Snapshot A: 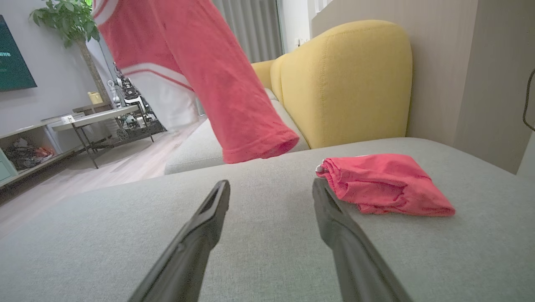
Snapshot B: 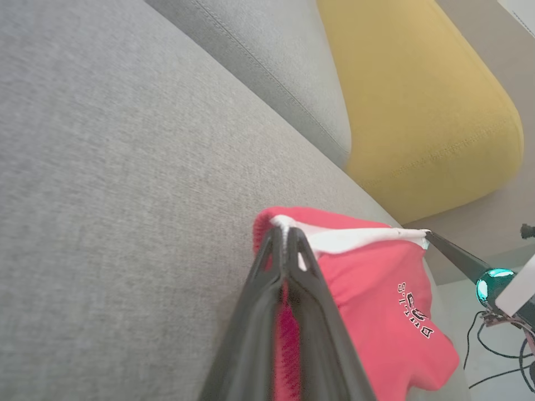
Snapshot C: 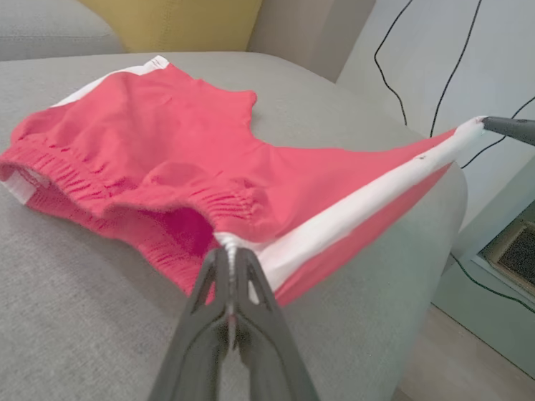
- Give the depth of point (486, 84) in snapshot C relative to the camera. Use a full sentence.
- The distance between the lens and point (486, 84) in snapshot C is 89.0 cm.
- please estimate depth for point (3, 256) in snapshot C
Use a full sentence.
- Relative to the camera, point (3, 256) in snapshot C sits at a depth of 17.8 cm.
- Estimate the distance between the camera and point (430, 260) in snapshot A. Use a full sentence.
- Point (430, 260) in snapshot A sits 23.3 cm from the camera.
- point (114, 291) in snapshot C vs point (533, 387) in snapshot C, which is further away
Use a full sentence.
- Of point (114, 291) in snapshot C and point (533, 387) in snapshot C, the more remote from the camera is point (533, 387) in snapshot C.
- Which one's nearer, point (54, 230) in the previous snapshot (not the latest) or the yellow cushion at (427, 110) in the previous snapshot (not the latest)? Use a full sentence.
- Weighing point (54, 230) in the previous snapshot (not the latest) against the yellow cushion at (427, 110) in the previous snapshot (not the latest) for camera distance, the nearer is point (54, 230) in the previous snapshot (not the latest).
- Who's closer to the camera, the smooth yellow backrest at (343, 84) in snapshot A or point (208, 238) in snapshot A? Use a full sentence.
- Of the smooth yellow backrest at (343, 84) in snapshot A and point (208, 238) in snapshot A, the camera is closer to point (208, 238) in snapshot A.
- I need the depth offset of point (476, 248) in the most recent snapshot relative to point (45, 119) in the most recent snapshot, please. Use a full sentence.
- Seen from the camera, point (476, 248) in the most recent snapshot lies further off than point (45, 119) in the most recent snapshot by about 64.3 cm.
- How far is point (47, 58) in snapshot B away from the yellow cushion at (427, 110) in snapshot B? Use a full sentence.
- As the crow flies, point (47, 58) in snapshot B to the yellow cushion at (427, 110) in snapshot B is 69.7 cm.
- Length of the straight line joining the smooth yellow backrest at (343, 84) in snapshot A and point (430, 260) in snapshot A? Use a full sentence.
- Going straight from the smooth yellow backrest at (343, 84) in snapshot A to point (430, 260) in snapshot A covers 52.8 cm.
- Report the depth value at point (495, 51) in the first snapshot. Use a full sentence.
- The estimated depth of point (495, 51) in the first snapshot from the camera is 45.2 cm.
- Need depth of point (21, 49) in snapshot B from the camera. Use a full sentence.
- The camera's distance to point (21, 49) in snapshot B comes out to 11.4 cm.
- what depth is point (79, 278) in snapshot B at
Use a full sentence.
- Along the camera's viewing axis, point (79, 278) in snapshot B is 9.5 cm out.
